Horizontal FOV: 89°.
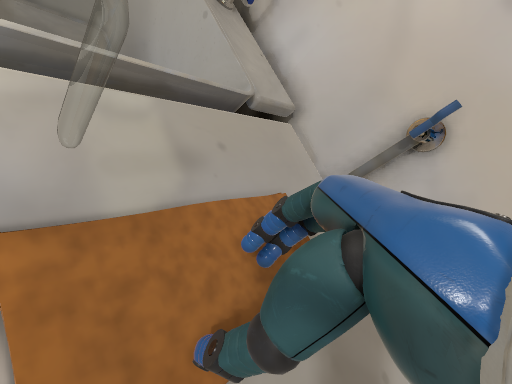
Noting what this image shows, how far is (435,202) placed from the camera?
0.081 meters

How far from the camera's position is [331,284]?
3.08 inches

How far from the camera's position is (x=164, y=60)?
22.17 inches

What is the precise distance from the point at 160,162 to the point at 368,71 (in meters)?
0.372

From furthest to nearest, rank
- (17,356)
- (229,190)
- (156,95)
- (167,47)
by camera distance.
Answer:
(167,47) → (156,95) → (229,190) → (17,356)

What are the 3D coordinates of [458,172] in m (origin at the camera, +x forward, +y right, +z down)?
(0.360, 0.281, -0.027)

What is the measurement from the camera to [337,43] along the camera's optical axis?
454mm

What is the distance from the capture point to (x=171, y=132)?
0.264 m

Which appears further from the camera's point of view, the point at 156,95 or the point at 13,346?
the point at 156,95

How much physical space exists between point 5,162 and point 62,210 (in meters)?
0.043

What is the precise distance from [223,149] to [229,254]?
0.134 metres

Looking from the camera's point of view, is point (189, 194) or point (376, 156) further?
point (376, 156)

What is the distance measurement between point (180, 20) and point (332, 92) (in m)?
0.338

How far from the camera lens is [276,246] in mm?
194

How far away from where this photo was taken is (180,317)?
0.170m

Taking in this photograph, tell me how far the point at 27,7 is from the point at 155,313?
816mm

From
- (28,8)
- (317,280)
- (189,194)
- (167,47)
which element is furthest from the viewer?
(28,8)

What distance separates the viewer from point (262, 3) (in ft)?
1.809

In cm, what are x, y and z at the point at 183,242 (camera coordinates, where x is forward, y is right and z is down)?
(19.8, -5.5, 3.9)

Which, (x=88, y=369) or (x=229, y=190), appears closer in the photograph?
(x=88, y=369)

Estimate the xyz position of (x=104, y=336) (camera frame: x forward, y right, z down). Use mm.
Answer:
(140, -82, 78)

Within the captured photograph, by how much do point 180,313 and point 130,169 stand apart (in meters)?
0.119

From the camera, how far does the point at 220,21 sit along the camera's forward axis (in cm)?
47.5
